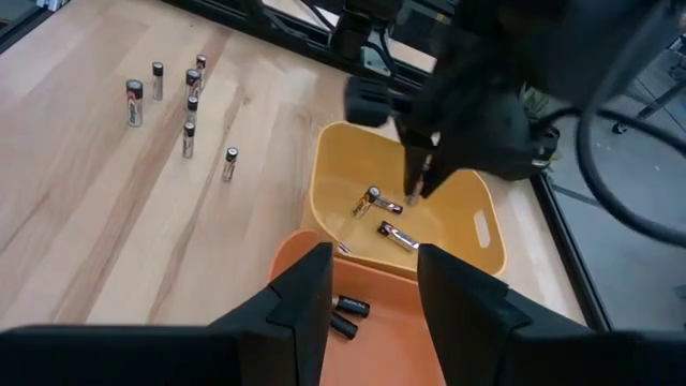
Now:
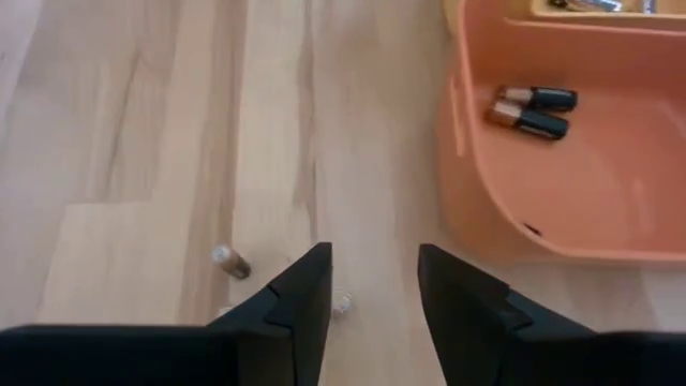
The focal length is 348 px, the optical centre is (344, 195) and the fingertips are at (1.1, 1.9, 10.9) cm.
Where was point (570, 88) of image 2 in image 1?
[366, 301]
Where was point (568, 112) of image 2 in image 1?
[365, 318]
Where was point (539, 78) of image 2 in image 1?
[356, 290]
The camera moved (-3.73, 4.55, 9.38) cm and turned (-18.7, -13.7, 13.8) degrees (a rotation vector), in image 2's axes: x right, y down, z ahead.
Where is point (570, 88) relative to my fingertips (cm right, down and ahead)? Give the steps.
Same point in image 1: (366, 301)
Lens distortion: small
Without the rotation = (366, 301) rotated by (18.7, 13.7, -13.8) degrees = (461, 169)
Parallax in x = 461 - 570 = -109 px
Pixels from centre = 461 - 344 = 117 px
Depth = (focal length * move right - pixels from centre * move ahead) / parallax = (348 * (-3.73) - 117 * 9.38) / (-109) = (-1298.04 - 1097.46) / (-109) = -2395.5 / (-109) = 22.0 cm
Right of the camera ~ 14.5 cm
Down from the camera ~ -6.9 cm
From the fingertips = (right, down, depth) - fingertips = (14.5, -6.9, 22.0) - (1.1, 1.9, 10.9) = (13.4, -8.8, 11.1) cm
Would the fingertips close on that exact spot? no
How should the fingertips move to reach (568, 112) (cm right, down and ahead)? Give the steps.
Same point in image 1: (365, 318)
Lens distortion: small
Without the rotation = (365, 318) rotated by (18.7, 13.7, -13.8) degrees = (463, 185)
Parallax in x = 463 - 568 = -105 px
Pixels from centre = 463 - 344 = 119 px
Depth = (focal length * move right - pixels from centre * move ahead) / parallax = (348 * (-3.73) - 119 * 9.38) / (-105) = (-1298.04 - 1116.22) / (-105) = -2414.26 / (-105) = 23.0 cm
Right of the camera ~ 15.0 cm
Down from the camera ~ -5.6 cm
From the fingertips = (right, down, depth) - fingertips = (15.0, -5.6, 23.0) - (1.1, 1.9, 10.9) = (13.9, -7.5, 12.1) cm
Would the fingertips close on that exact spot? no
